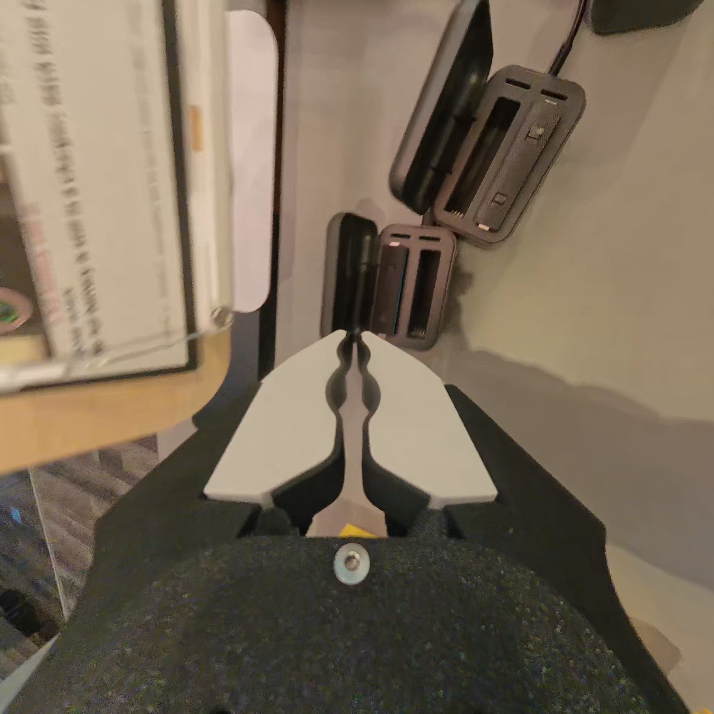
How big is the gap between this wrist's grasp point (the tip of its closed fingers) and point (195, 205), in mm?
109

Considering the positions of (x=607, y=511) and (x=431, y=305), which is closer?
(x=431, y=305)

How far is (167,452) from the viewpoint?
0.400 metres

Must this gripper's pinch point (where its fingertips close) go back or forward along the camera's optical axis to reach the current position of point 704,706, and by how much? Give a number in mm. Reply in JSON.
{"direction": "forward", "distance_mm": 92}

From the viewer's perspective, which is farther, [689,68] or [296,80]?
[296,80]

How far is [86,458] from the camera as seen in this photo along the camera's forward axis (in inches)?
70.92

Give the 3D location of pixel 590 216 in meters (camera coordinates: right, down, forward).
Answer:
(0.145, -0.087, 0.186)

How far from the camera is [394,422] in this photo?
81 mm

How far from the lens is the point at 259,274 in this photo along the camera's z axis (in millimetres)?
277

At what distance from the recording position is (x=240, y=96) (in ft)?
0.787

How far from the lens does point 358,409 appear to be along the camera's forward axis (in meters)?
0.280

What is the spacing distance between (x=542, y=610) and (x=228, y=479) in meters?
0.060

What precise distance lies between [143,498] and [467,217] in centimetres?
18.2

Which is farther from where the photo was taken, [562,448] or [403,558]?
[562,448]

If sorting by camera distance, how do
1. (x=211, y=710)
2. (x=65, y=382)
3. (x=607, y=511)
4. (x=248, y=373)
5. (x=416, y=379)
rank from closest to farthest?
(x=211, y=710) < (x=416, y=379) < (x=65, y=382) < (x=607, y=511) < (x=248, y=373)

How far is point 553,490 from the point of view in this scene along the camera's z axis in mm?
65

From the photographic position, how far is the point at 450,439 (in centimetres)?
7.7

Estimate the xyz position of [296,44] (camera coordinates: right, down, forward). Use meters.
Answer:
(-0.044, -0.229, 0.219)

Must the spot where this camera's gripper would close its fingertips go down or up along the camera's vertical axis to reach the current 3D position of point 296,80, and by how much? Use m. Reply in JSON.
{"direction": "up", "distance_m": 0.199}

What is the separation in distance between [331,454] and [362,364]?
4.7 centimetres

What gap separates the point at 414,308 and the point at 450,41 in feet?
0.393

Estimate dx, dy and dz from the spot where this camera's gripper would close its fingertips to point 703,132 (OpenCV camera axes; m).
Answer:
(0.186, -0.111, 0.017)

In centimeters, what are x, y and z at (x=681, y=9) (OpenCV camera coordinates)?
(15.6, -16.8, 14.4)

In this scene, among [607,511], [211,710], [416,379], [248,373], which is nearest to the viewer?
[211,710]

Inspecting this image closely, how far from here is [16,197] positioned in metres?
0.119

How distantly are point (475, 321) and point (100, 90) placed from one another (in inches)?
9.28

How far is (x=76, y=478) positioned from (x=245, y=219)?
2515mm
